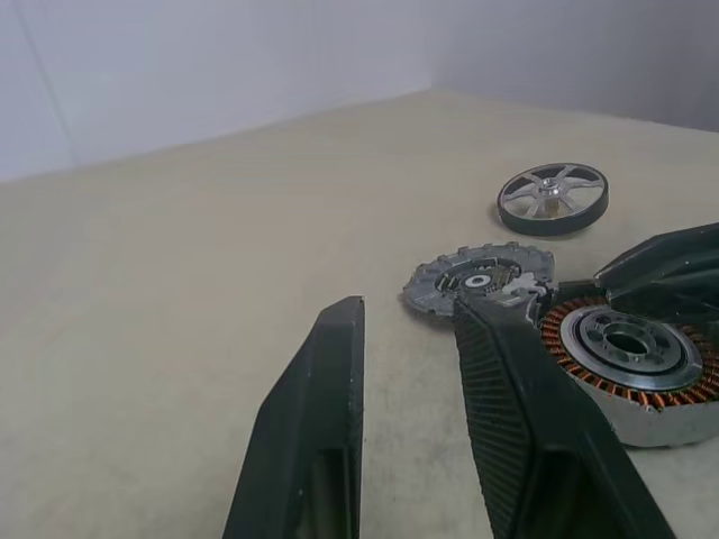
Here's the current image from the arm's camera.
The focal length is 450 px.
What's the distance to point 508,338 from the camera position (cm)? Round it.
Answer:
I'd estimate 7 cm.
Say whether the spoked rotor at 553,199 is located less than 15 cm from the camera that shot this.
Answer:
no
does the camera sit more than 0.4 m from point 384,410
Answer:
no
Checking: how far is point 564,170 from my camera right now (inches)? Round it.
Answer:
Roughly 14 in from the viewpoint.
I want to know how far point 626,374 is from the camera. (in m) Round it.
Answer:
It's 0.17 m away.
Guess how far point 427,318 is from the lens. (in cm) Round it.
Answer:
The camera is 24 cm from point 427,318.
